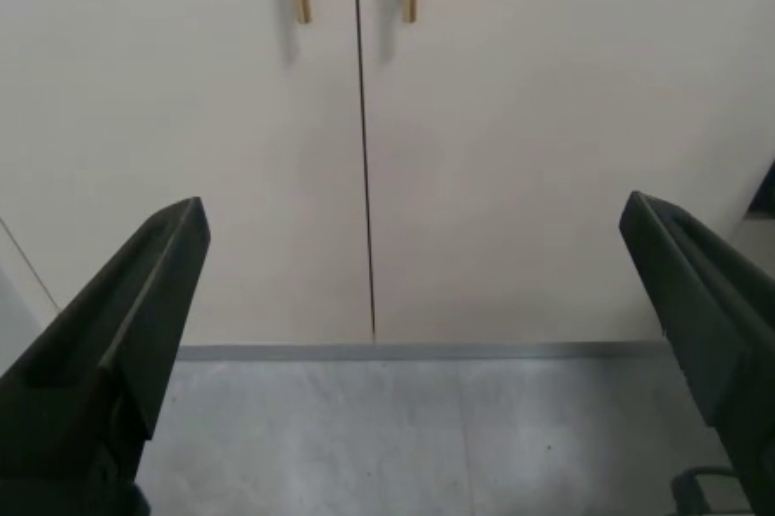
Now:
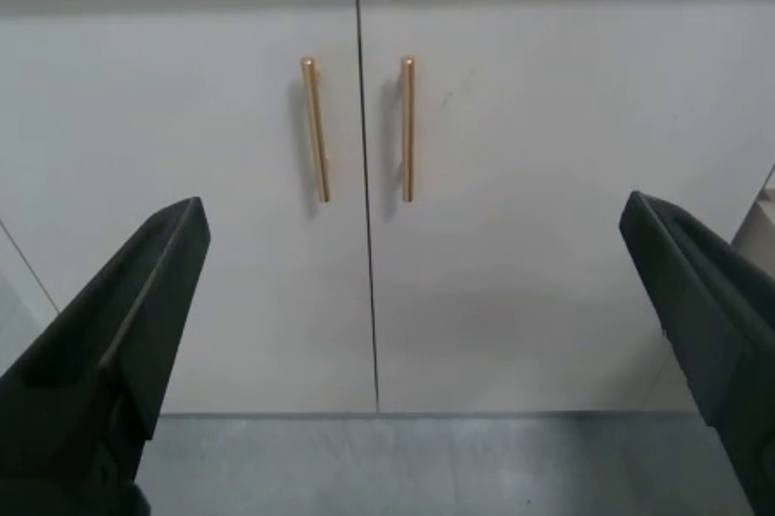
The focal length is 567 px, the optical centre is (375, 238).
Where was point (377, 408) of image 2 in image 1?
[373, 340]
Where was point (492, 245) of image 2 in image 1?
[511, 106]
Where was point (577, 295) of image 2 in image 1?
[611, 181]
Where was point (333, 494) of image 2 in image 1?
[324, 440]
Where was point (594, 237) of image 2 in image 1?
[635, 94]
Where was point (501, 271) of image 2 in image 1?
[521, 145]
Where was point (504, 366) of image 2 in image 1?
[522, 281]
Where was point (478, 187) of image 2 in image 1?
[496, 16]
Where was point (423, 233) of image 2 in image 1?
[428, 87]
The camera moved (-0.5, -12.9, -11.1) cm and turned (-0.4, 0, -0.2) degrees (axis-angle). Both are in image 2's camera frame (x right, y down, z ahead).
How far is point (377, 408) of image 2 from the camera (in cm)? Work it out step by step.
In image 1: (373, 340)
Lens distortion: small
Corrected for the turn = (373, 340) rotated by (0.4, 0, 0.2) degrees = (373, 336)
Shift in y = 336 - 408 = -72 px
Pixels from centre = 336 - 238 = 98 px
Depth = (focal length × move down - pixels from centre × move ahead) / shift = (567 × (-12.9) - 98 × (-11.1)) / (-72) = (-7314.3 - (-1087.8)) / (-72) = -6226.5 / (-72) = 86.5 cm
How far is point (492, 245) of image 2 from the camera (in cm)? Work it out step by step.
In image 1: (511, 106)
Lens distortion: small
Corrected for the turn = (511, 106) rotated by (0.4, 0, 0.2) degrees = (512, 102)
Shift in y = 102 - 245 = -143 px
Pixels from centre = 102 - 238 = -136 px
Depth = (focal length × move down - pixels from centre × move ahead) / shift = (567 × (-12.9) - (-136) × (-11.1)) / (-143) = (-7314.3 - 1509.6) / (-143) = -8823.9 / (-143) = 61.7 cm
